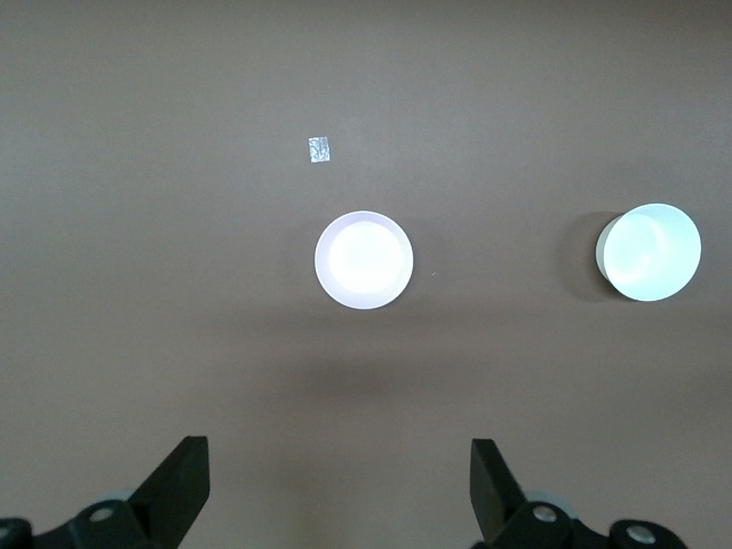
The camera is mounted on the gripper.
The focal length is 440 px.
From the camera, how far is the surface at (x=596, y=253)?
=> 22.3 inches
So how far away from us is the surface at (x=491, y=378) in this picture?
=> 23.5 inches
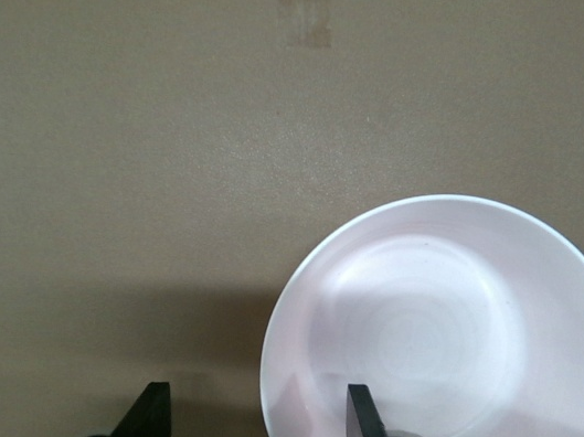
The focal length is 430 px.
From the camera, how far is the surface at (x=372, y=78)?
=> 7.0 inches
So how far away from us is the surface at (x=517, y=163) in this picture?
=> 7.0 inches
